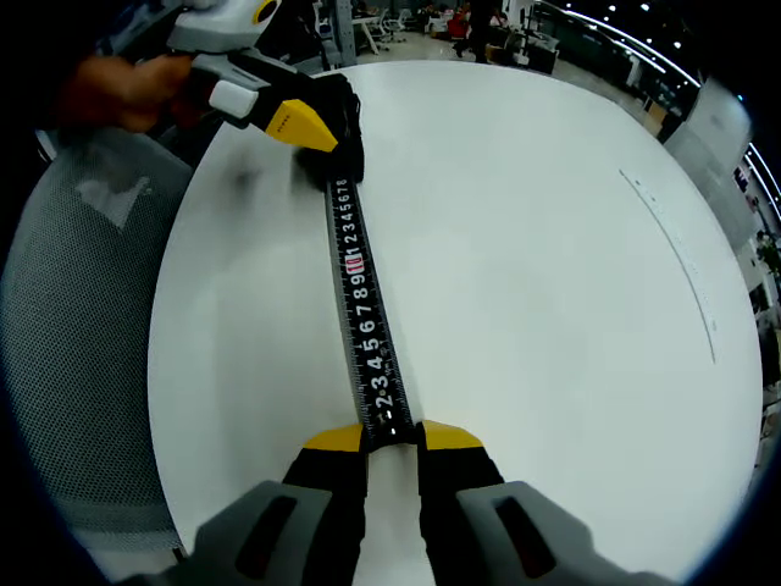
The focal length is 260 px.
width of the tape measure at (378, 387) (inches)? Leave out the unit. 0.9
